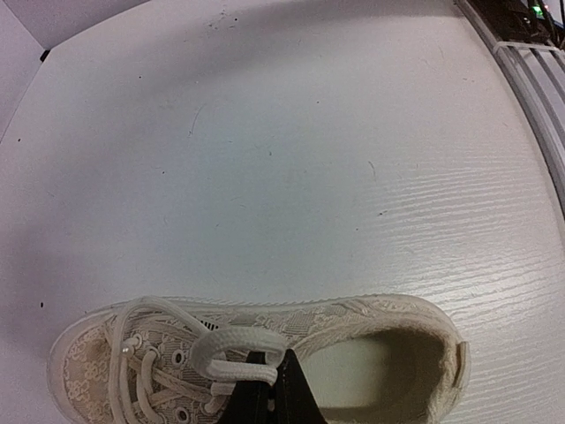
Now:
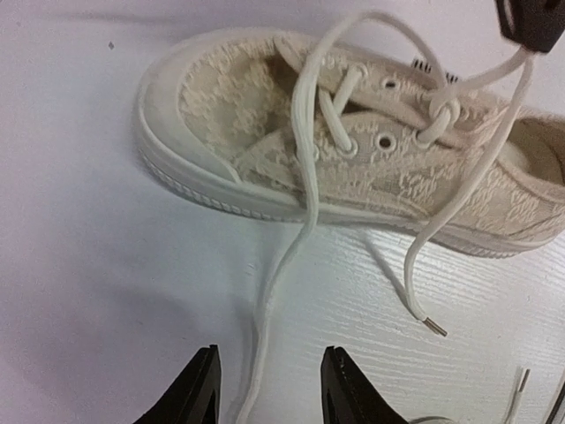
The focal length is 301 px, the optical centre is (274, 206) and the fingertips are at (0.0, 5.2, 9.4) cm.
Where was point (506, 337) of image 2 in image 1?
out of view
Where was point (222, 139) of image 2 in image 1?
[99, 414]
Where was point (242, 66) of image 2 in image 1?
[93, 351]
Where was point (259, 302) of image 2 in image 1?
out of view
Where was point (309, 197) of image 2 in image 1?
out of view
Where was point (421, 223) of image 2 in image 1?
out of view
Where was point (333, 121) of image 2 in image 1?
[144, 403]
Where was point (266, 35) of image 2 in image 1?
[97, 323]
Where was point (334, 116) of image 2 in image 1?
[144, 398]
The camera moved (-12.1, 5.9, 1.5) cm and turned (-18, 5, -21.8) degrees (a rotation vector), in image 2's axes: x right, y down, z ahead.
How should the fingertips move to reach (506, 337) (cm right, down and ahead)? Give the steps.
Match in image 1: out of view, so can't triangulate
Depth ~ 15.0 cm
Right of the camera ~ 15.8 cm
Down from the camera ~ 9.0 cm
Offset = (right, down, depth) - fingertips = (15.8, 9.0, 15.0) - (0.0, 5.2, 9.4) = (15.8, 3.8, 5.6) cm
Between the fingers? no
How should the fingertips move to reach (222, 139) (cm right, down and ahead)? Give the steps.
Match in image 1: (99, 414)
Lens distortion: too large to triangulate
Depth ~ 12.2 cm
Right of the camera = (x - centre x) * depth / focal length = (222 - 274) * 12.2 / 301 = -2.1 cm
Down from the camera = (y - centre y) * depth / focal length = (139 - 206) * 12.2 / 301 = -2.7 cm
Offset = (right, down, depth) - fingertips = (-2.1, -2.7, 12.2) - (0.0, 5.2, 9.4) = (-2.1, -7.9, 2.8) cm
Between the fingers? no
